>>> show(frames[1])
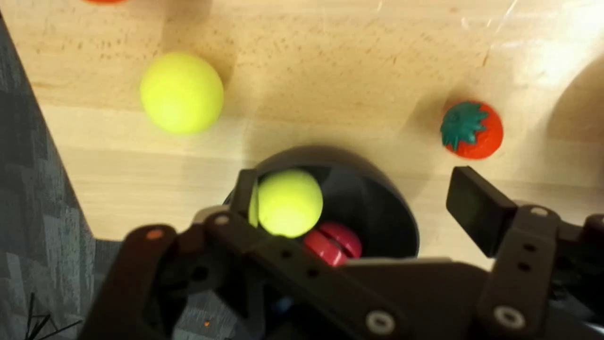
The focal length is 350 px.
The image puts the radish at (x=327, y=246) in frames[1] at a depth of 12.1 inches.
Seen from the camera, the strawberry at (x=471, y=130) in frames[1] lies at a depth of 9.7 inches.
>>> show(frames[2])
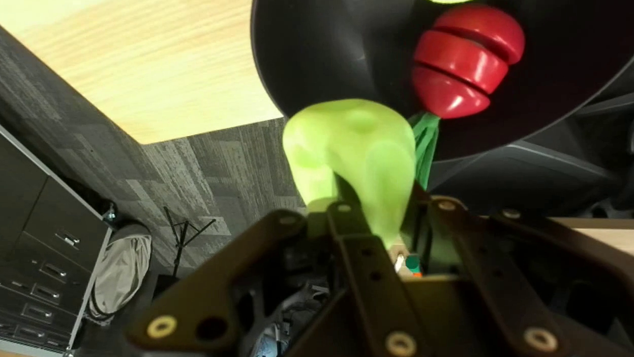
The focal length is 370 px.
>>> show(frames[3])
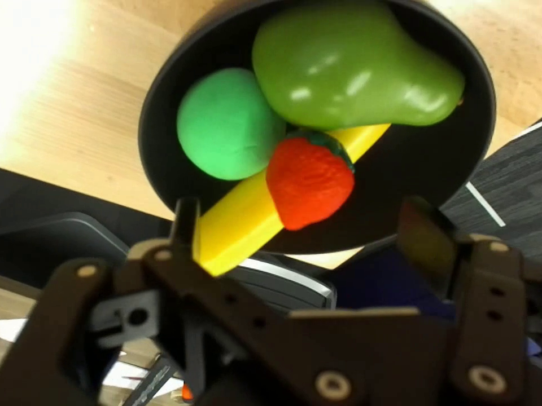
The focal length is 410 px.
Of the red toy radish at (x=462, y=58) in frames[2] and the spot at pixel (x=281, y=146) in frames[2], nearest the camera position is the red toy radish at (x=462, y=58) in frames[2].
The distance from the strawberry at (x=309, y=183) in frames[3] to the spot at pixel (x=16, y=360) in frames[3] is 5.5 inches.
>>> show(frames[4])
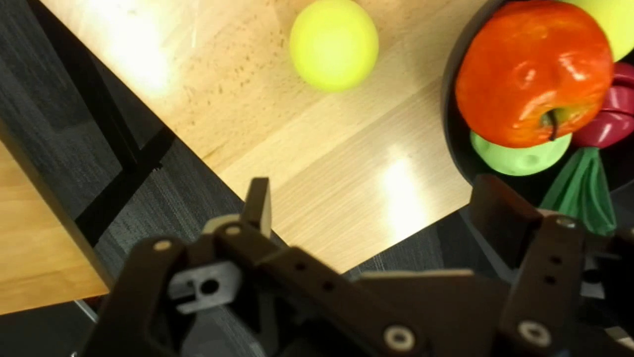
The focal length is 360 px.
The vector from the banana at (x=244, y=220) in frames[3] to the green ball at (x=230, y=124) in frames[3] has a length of 2.2 inches.
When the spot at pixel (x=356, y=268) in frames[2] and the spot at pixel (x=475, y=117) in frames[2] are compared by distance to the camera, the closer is the spot at pixel (x=356, y=268) in frames[2].
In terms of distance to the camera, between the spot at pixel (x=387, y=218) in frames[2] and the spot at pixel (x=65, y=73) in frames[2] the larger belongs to the spot at pixel (x=65, y=73) in frames[2].
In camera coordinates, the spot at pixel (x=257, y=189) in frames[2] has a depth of 81.7 inches.
